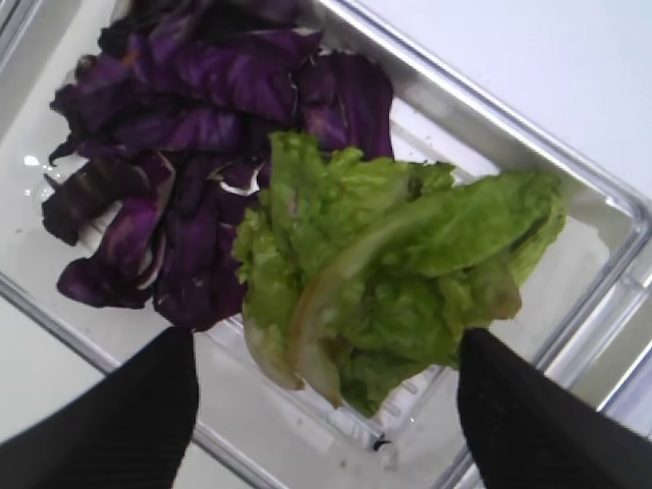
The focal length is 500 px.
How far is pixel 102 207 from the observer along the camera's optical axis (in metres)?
0.193

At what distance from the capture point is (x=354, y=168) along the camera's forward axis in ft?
0.545

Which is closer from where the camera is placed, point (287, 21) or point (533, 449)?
point (533, 449)

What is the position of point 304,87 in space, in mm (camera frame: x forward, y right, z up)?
(181, -9, 52)

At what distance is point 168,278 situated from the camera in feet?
0.615

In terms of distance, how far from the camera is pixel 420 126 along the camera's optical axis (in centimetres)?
18.7

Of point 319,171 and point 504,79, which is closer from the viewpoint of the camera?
point 319,171

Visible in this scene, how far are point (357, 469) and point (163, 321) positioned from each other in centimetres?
9.9

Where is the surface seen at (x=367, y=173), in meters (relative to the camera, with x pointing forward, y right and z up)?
(0.165, 0.013, 0.018)

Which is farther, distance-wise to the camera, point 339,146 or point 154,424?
point 339,146

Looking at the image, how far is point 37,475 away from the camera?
63mm

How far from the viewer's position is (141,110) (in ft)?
0.589

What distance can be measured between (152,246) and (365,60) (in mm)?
103

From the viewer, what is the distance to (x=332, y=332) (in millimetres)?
171

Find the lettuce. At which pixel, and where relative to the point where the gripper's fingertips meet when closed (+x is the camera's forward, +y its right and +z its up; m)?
[391,270], offset (0.046, 0.021, 0.019)

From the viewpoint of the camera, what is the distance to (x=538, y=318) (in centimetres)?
18.8

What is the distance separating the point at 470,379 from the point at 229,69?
0.128 m

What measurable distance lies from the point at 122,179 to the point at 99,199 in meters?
0.017
